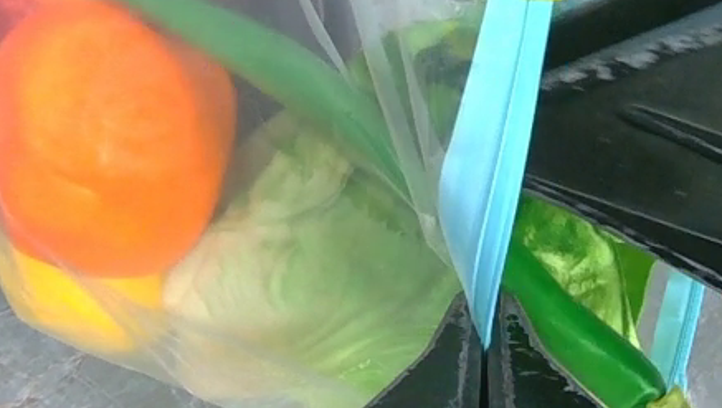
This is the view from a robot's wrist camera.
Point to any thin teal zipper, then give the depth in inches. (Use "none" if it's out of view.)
x=493, y=154, 5 in
